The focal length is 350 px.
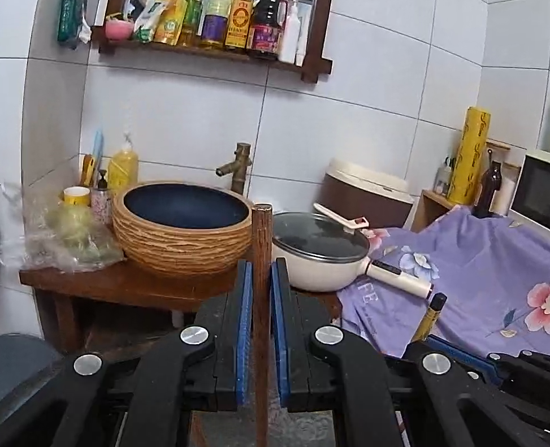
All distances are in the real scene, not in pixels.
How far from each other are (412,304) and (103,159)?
102.2cm

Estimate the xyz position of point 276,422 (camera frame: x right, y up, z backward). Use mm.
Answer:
(4, -315, -483)

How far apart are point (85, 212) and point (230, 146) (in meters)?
0.513

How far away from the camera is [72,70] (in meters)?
0.798

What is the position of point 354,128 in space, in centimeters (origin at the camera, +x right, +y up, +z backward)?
(28.2, 32.8, -116.4)

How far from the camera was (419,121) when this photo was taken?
3.943ft

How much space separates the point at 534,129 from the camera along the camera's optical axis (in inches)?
36.64

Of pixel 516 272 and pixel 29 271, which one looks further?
pixel 516 272

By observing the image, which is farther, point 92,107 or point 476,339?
point 92,107

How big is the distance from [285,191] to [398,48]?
2.184ft

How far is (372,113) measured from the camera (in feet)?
3.790

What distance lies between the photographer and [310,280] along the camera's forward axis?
822 mm

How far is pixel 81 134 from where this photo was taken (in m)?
0.989

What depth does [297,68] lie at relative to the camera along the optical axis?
0.971 meters

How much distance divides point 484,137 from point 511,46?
404 mm

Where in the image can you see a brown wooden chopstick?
[263,364]

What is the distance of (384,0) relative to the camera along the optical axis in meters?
1.000

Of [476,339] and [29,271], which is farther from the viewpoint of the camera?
[476,339]
